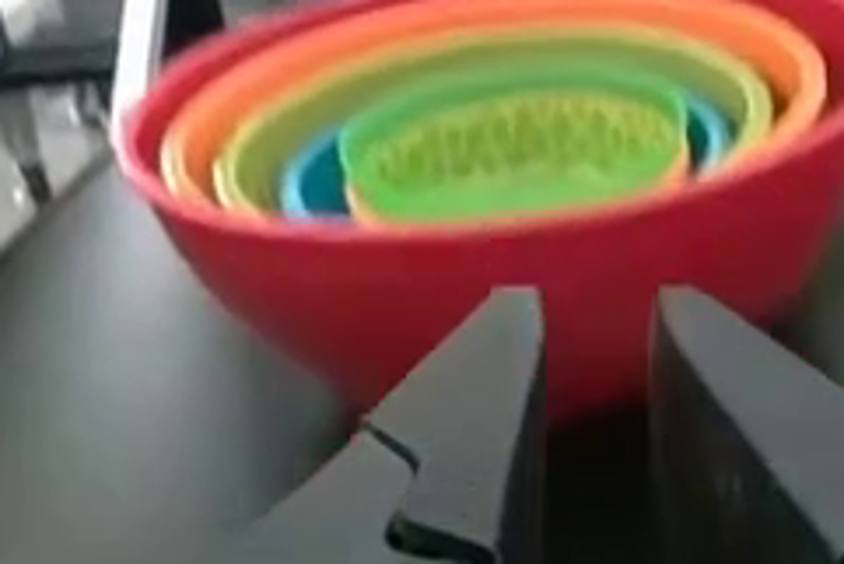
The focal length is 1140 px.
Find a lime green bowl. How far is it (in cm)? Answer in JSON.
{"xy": [544, 138], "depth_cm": 47.0}
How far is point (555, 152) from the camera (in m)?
0.464
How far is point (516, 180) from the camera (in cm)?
45.7
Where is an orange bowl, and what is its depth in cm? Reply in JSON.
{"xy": [698, 15], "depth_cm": 46.4}
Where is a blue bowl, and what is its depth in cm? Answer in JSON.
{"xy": [309, 187], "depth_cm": 44.8}
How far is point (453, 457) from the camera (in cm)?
7.0
